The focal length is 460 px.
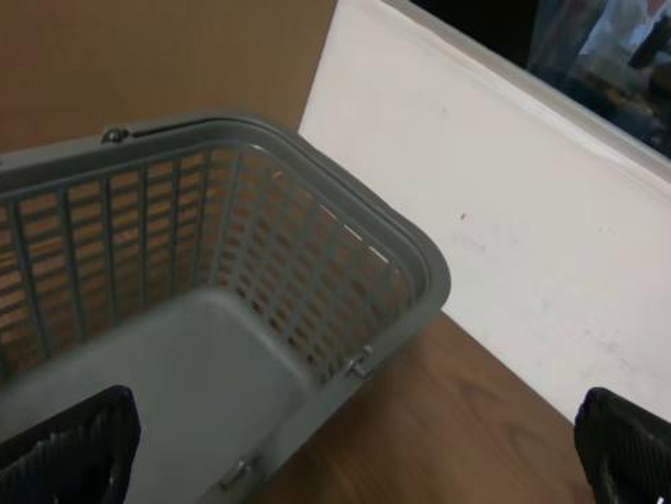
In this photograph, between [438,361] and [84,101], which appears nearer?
[84,101]

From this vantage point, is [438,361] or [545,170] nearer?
[545,170]

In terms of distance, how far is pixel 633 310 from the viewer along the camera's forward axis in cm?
56.6

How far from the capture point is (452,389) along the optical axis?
26.07 inches

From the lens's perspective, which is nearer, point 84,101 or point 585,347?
point 84,101

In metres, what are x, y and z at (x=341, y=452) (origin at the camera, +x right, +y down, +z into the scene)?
(0.008, 0.241, 0.543)

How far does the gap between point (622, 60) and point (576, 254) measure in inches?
9.36

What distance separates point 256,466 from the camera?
225 mm

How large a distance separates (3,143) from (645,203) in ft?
2.21

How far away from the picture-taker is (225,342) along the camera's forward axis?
563 millimetres

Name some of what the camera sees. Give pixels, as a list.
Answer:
- grey mesh basket (253, 182)

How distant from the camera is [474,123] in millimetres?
604

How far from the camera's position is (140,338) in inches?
20.96

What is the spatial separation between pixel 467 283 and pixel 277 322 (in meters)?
0.32

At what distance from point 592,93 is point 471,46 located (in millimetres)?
161

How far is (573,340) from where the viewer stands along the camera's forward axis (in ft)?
2.09

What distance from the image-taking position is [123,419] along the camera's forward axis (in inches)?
3.63

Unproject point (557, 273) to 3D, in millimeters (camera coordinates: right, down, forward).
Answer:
(308, 30, 616)
